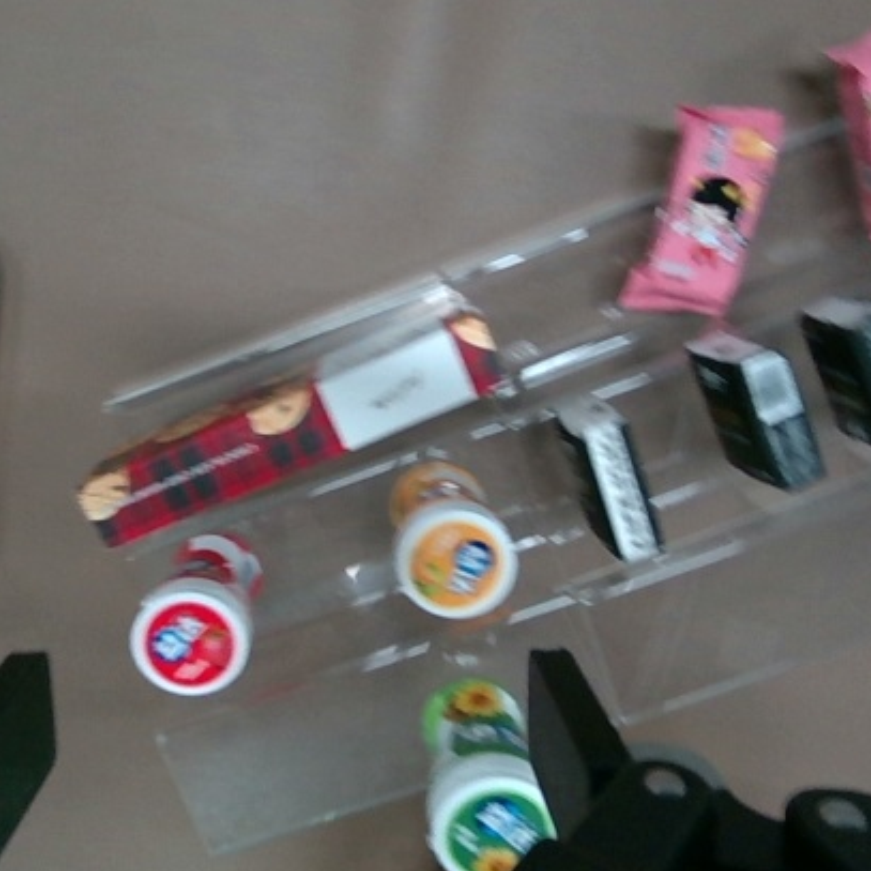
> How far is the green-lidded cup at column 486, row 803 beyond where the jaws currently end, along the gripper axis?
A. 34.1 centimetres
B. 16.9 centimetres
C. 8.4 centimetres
B
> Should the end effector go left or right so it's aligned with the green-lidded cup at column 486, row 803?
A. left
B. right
B
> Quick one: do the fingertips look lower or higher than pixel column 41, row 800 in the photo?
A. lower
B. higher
B
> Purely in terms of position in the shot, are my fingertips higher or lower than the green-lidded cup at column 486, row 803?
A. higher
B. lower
A
